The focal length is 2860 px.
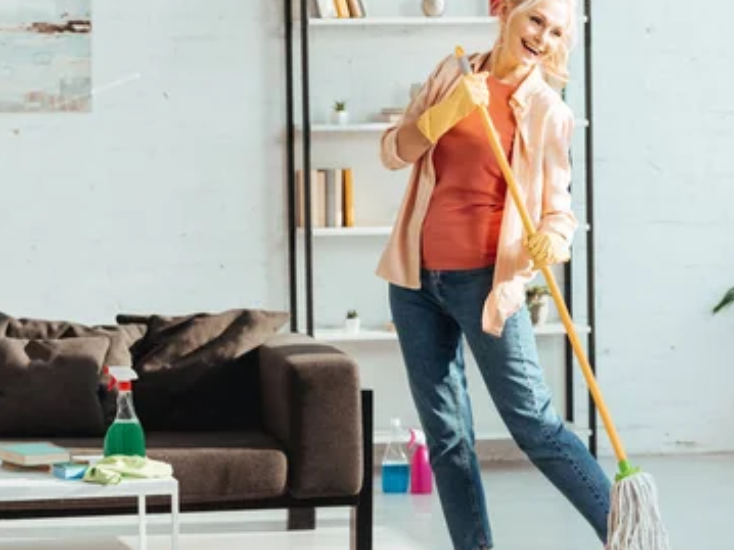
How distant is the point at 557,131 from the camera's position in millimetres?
6602

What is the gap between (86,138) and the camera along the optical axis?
422 inches

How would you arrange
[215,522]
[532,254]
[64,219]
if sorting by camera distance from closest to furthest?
1. [532,254]
2. [215,522]
3. [64,219]

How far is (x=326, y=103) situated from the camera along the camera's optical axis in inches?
431

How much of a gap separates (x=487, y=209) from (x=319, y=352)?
135 centimetres

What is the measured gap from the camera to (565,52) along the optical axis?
21.6ft

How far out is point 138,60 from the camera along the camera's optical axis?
423 inches

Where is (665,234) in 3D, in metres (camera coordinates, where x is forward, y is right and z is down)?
(11.26, 1.18, -0.16)

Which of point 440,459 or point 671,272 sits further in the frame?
point 671,272

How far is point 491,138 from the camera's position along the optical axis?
253 inches

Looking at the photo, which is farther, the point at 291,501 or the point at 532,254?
the point at 291,501

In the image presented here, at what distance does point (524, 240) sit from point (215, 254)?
178 inches

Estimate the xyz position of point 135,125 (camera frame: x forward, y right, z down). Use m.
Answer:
(10.76, -0.87, -0.56)

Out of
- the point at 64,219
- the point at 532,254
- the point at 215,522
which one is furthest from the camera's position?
the point at 64,219

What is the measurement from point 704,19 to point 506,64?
469cm

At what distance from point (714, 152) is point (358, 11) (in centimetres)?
164

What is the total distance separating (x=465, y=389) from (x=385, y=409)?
4.22m

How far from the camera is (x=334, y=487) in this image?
762 cm

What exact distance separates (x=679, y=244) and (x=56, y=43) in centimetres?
258

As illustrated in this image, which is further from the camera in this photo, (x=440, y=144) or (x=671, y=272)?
(x=671, y=272)

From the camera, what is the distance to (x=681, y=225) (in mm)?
11261

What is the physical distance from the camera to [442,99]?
260 inches

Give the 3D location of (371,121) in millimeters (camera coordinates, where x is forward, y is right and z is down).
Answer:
(10879, 15, -584)
